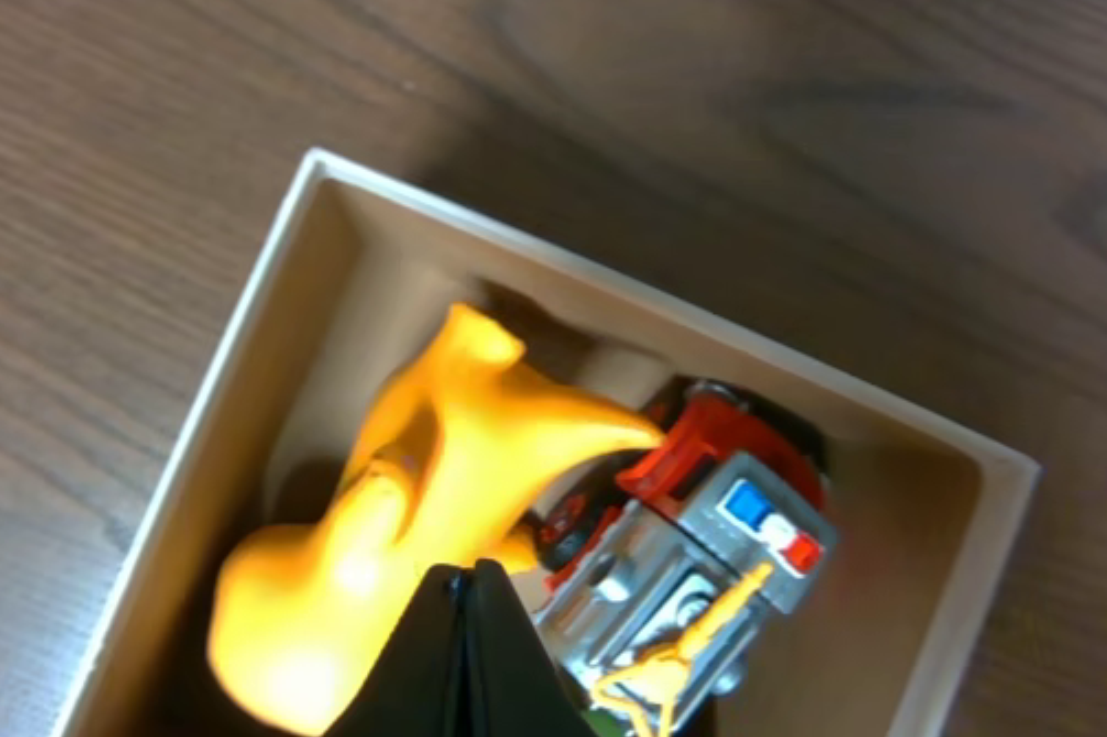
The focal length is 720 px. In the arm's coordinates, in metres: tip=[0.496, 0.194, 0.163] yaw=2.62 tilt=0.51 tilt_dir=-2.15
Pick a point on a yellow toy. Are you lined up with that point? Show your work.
Yellow toy: at (478, 427)
Where the gripper would land: (450, 515)
Error right in the picture ≈ 0.007 m
Error up in the picture ≈ 0.024 m
Picture right, in the arm's axes = (cos(yaw), sin(yaw)) = (cos(2.62), sin(2.62)) = (-0.867, 0.498)
Picture up, in the arm's axes = (-sin(yaw), cos(yaw)) = (-0.498, -0.867)
Move = error right · picture right + error up · picture up = 0.007 · (-0.867, 0.498) + 0.024 · (-0.498, -0.867) = (-0.018, -0.017) m
Goal = tip + move = (0.496, 0.194) + (-0.018, -0.017) = (0.478, 0.177) m
Distance to move = √((-0.018)² + (-0.017)²) = 0.025 m
Lined up (within 0.02 m)? 0.025 ≥ 0.02, so no
